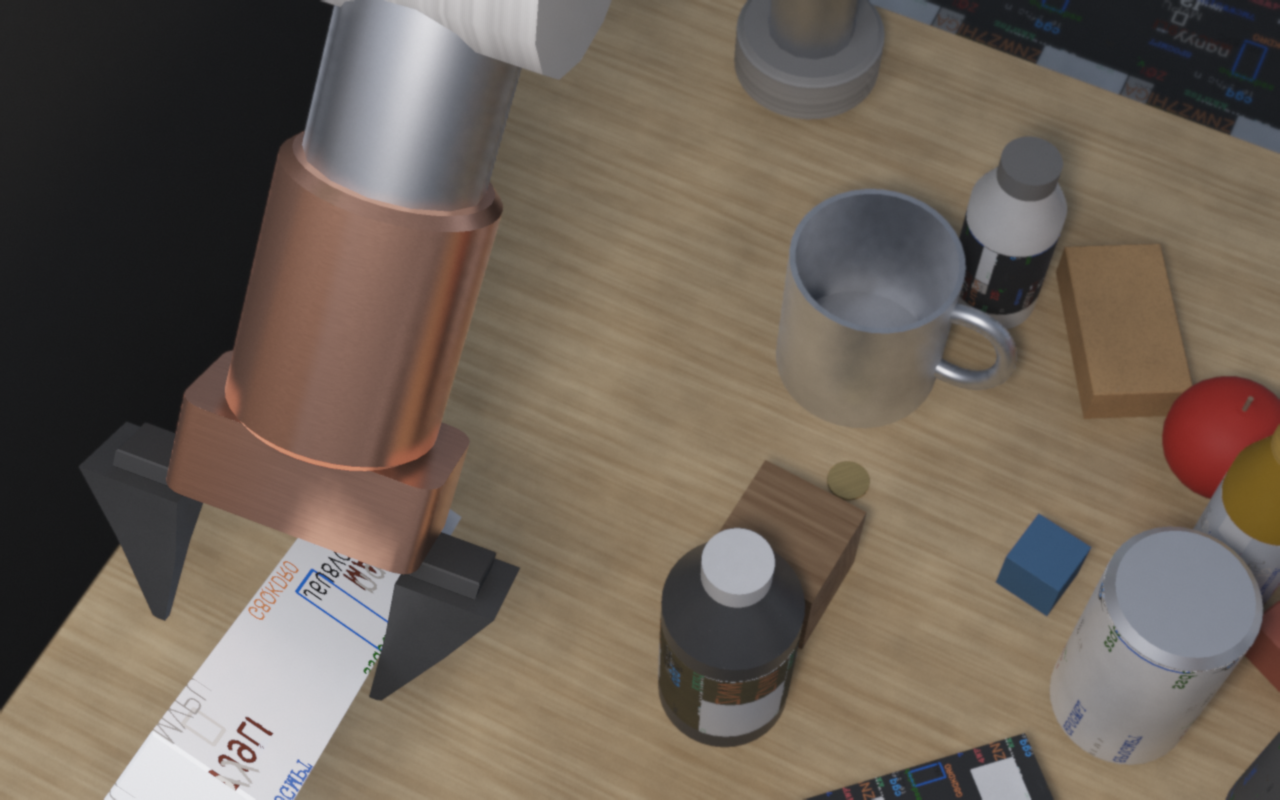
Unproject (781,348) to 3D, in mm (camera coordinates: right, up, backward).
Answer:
(73, 26, -941)

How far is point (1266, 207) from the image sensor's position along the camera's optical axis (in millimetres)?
1017

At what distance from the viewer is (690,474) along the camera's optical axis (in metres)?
0.929

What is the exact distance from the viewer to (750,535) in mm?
760

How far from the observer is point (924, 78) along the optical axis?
1.063 meters

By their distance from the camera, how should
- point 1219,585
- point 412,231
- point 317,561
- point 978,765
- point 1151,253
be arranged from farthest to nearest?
point 1151,253 > point 978,765 > point 1219,585 > point 317,561 > point 412,231

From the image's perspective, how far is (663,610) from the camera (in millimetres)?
786

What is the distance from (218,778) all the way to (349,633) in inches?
3.19

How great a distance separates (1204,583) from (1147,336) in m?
0.210

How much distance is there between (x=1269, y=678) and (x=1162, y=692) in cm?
12.6

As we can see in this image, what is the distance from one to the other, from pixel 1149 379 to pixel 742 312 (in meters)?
0.213

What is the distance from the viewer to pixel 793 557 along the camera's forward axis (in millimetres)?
845

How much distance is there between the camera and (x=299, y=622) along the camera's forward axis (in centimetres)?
52.8

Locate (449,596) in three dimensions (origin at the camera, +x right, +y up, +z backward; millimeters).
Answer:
(-54, -56, -517)

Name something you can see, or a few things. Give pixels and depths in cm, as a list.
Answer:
- coin (848,480): 92.5 cm
- bottle (1012,231): 90.3 cm

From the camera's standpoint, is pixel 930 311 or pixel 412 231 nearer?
pixel 412 231

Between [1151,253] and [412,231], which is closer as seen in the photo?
[412,231]

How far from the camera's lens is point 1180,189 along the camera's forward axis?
1.023 meters
